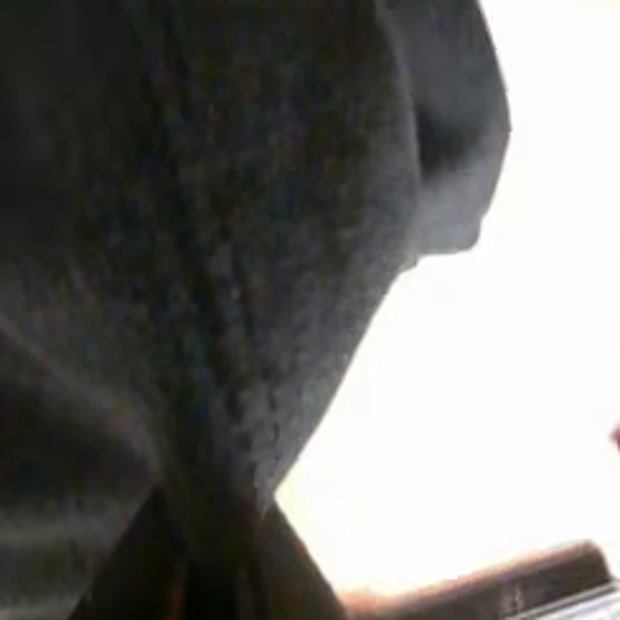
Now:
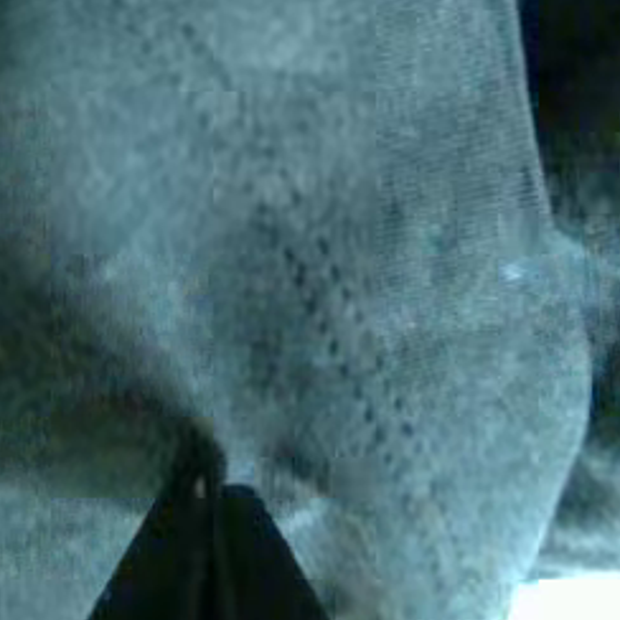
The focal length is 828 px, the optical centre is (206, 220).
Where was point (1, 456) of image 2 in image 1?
out of view
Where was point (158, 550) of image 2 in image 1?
on the gripper
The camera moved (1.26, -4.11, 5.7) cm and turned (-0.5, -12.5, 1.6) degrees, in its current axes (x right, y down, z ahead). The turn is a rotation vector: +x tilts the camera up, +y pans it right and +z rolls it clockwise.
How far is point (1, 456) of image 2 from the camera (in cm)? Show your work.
Same point in image 1: out of view, so can't triangulate
Depth ≈ 9.9 cm
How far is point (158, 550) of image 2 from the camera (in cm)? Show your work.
Same point in image 1: it moves with the camera, so can't triangulate
Depth ≈ 7.3 cm
